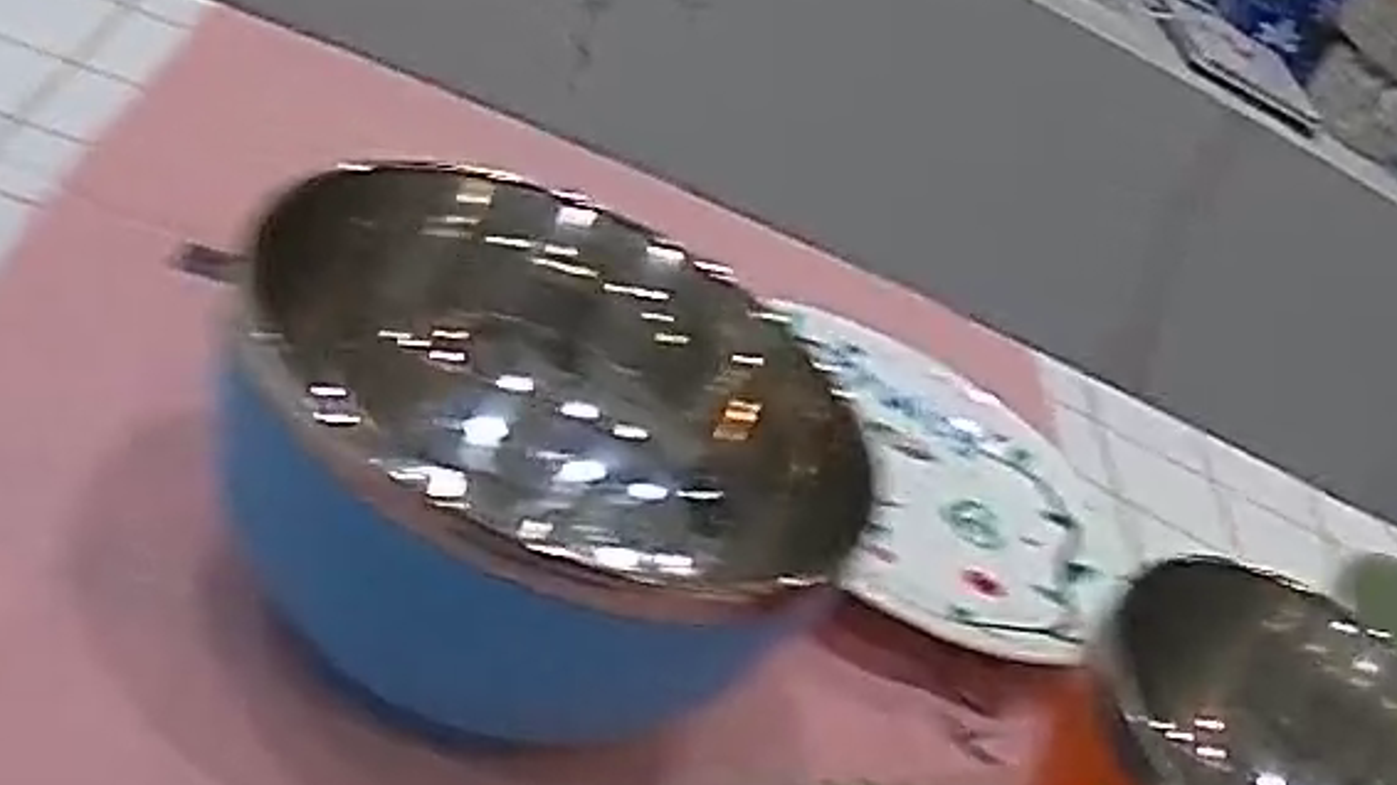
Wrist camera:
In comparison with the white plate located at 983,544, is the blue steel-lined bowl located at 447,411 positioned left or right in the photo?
Left.
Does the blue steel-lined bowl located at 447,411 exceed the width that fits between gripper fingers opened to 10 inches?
No.
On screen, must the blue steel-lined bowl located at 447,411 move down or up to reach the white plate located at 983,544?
Down.
